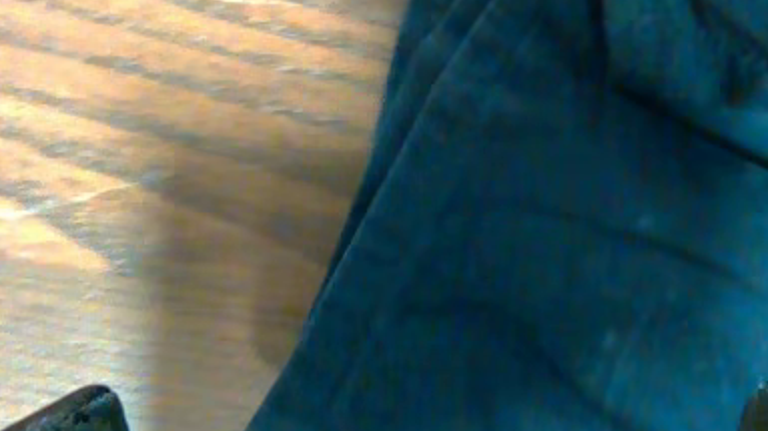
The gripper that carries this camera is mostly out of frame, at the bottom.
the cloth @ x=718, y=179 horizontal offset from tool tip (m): right by 0.074
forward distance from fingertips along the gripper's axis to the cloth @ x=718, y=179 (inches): 3.2
